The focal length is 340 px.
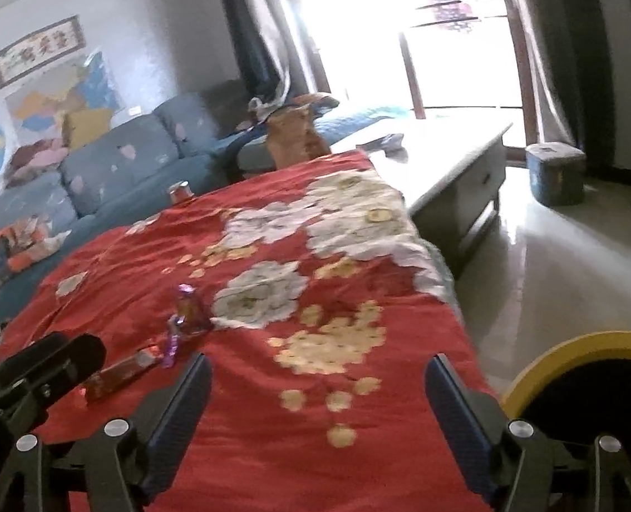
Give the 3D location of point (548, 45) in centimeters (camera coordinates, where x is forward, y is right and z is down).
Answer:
(109.4, 109.1, -101.1)

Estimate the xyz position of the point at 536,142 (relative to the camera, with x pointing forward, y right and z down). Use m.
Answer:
(1.688, 1.347, -0.716)

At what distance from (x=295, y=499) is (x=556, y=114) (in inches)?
73.46

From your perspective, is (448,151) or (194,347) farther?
(448,151)

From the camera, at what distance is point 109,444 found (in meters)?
0.061

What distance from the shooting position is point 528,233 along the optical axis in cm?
122.9

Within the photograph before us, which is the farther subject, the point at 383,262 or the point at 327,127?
the point at 327,127

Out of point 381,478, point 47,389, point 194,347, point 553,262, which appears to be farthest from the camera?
point 553,262

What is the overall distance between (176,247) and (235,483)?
442 mm

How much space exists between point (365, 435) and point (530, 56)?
6.413ft

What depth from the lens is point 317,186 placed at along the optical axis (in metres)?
0.578

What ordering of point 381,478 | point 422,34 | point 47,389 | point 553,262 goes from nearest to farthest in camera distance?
point 47,389 → point 381,478 → point 553,262 → point 422,34

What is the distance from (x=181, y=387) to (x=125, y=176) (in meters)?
2.625

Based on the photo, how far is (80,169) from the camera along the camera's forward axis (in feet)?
6.644

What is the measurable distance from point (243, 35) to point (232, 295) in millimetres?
2642

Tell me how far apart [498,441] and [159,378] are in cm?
29.6

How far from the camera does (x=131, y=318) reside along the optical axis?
37.5 centimetres

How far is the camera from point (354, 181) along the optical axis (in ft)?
1.755

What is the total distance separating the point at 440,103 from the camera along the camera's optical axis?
2103 mm

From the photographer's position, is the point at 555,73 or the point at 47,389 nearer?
the point at 47,389

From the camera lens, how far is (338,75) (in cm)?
247.4

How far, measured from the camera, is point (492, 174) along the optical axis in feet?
3.877

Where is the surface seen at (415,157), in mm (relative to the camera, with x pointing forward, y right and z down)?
(1061, 330, -329)
